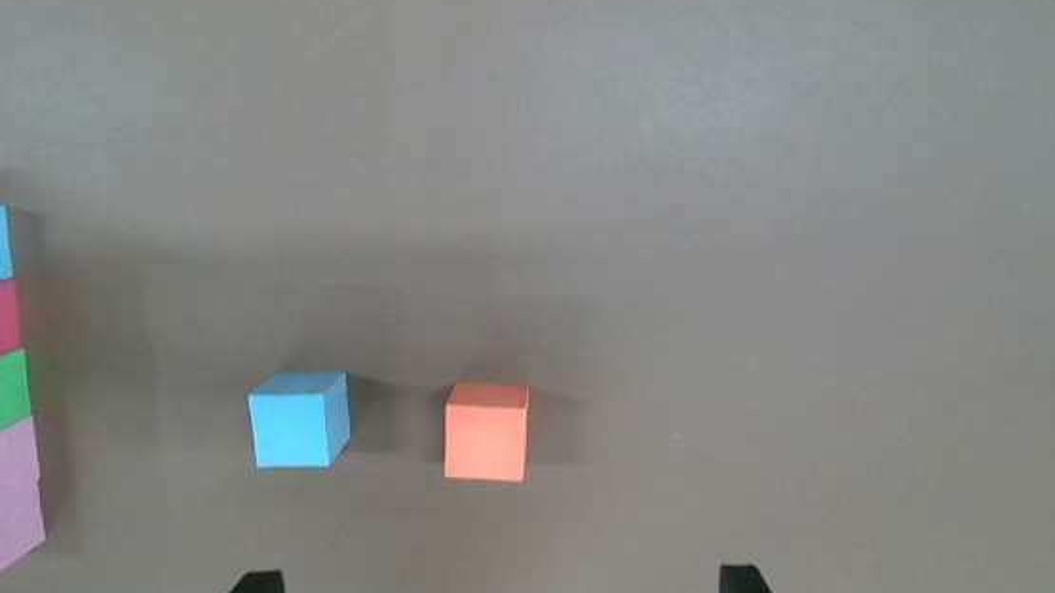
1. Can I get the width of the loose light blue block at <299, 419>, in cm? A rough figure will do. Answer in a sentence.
For the loose light blue block at <299, 419>, the width is 8 cm.
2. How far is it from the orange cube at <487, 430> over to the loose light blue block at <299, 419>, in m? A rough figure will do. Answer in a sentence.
As the crow flies, the orange cube at <487, 430> to the loose light blue block at <299, 419> is 0.14 m.
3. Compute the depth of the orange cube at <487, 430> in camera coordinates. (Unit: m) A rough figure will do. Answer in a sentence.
From the lens, the orange cube at <487, 430> is about 0.57 m away.
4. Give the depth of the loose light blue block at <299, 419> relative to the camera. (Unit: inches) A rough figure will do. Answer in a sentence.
Relative to the camera, the loose light blue block at <299, 419> sits at a depth of 22 in.
